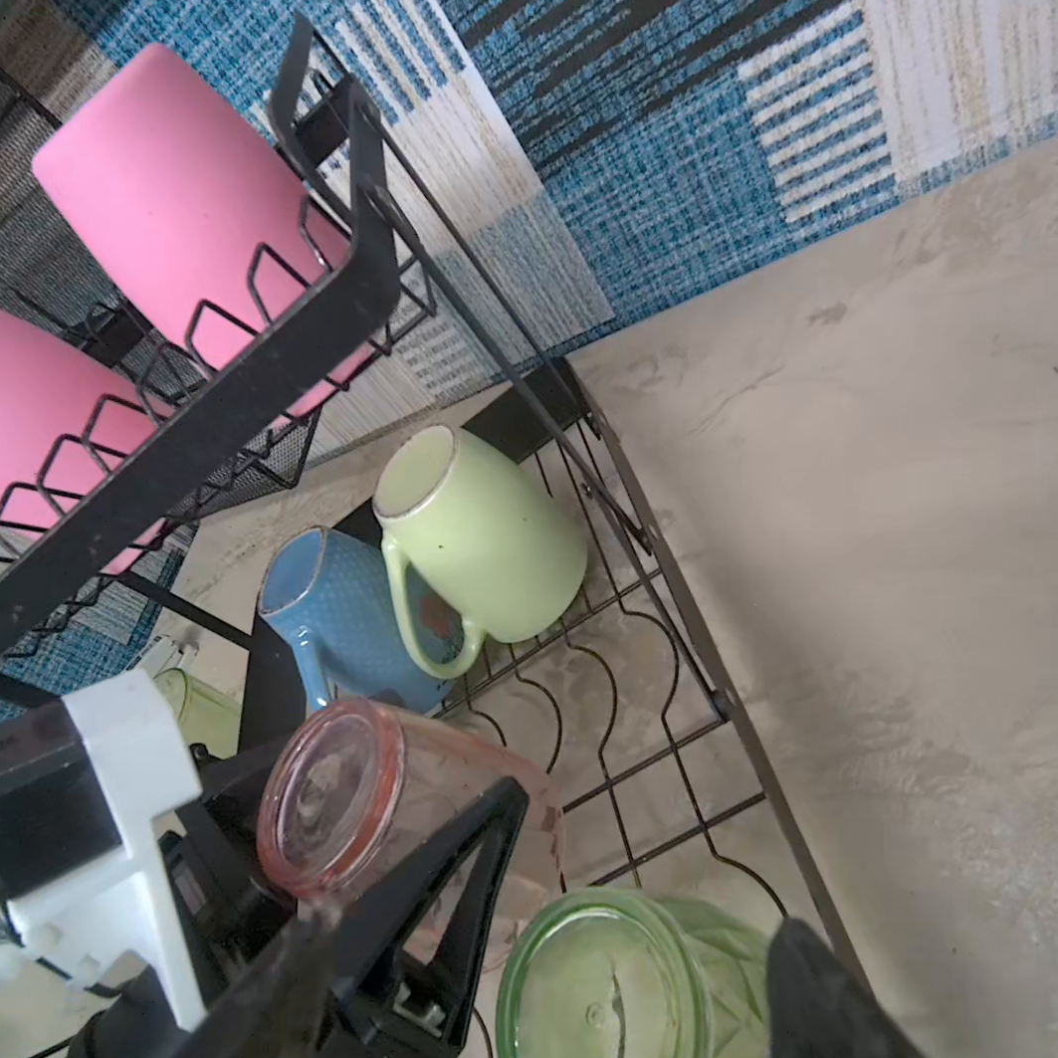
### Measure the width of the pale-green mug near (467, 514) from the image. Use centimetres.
I'd say 9.4 cm.

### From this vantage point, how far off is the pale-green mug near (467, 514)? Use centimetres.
It's 33.2 cm away.

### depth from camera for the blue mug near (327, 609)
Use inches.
13.9 in, roughly.

